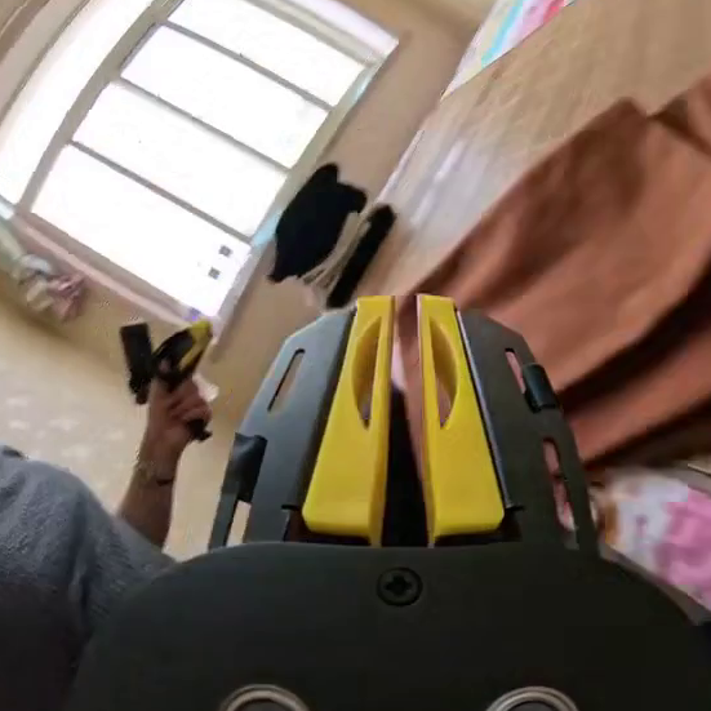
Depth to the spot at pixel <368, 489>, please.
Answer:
~6.8 centimetres
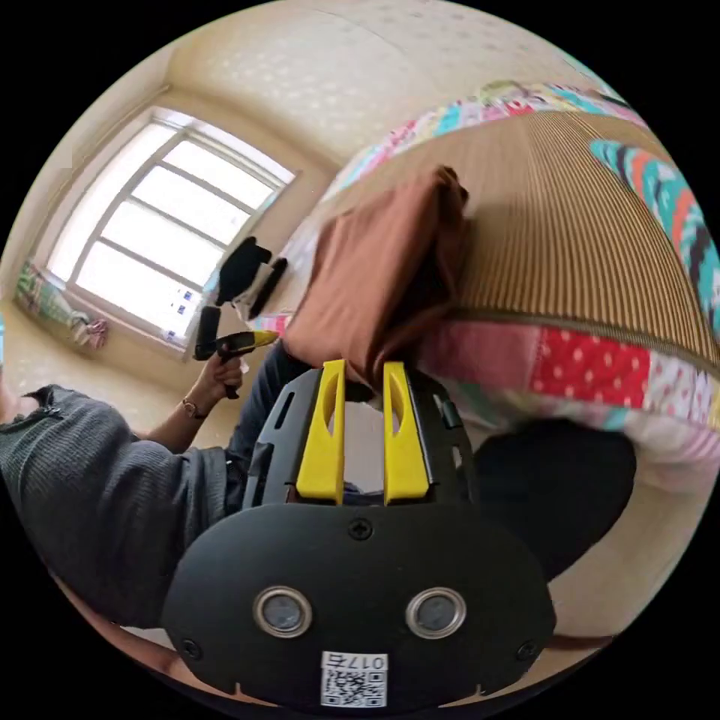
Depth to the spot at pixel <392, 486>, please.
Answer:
~6.0 centimetres
